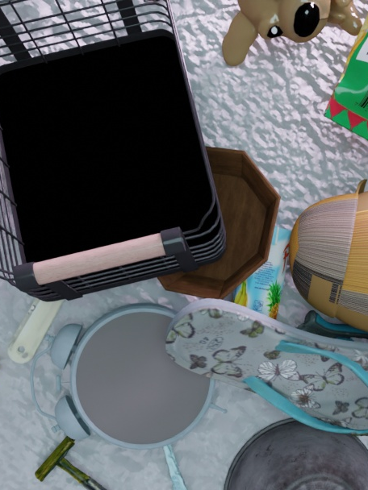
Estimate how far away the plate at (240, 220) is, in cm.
61.7
